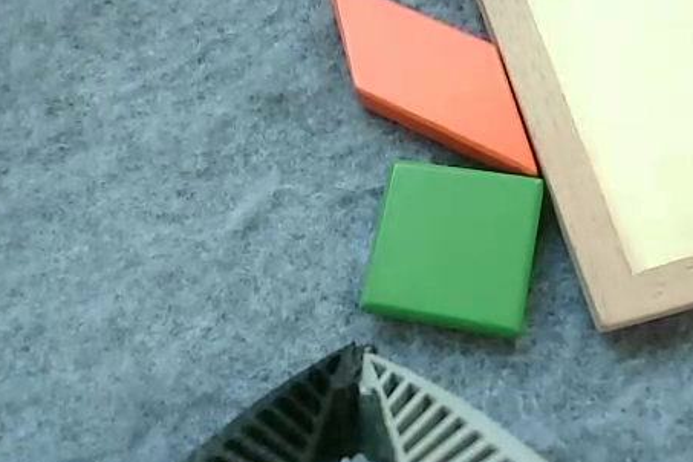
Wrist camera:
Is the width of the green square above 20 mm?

yes

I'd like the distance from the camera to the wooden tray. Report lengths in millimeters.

roughly 164 mm

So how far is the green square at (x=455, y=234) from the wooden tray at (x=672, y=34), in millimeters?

roughly 72 mm

